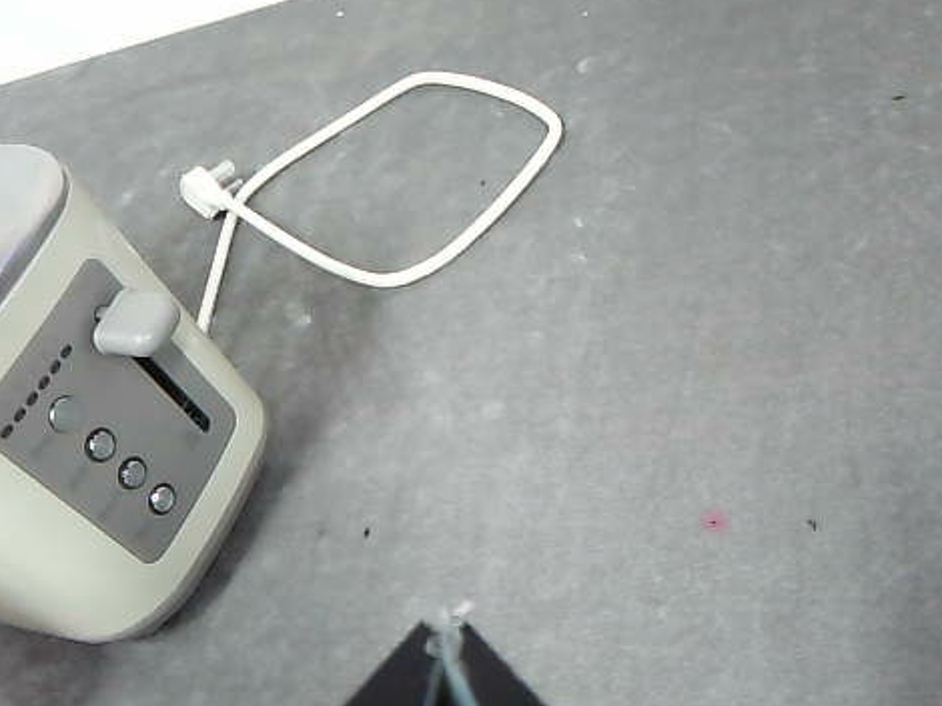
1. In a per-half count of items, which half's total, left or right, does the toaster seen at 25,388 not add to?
right
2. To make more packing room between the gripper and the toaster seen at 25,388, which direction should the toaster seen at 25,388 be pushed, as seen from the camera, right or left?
left
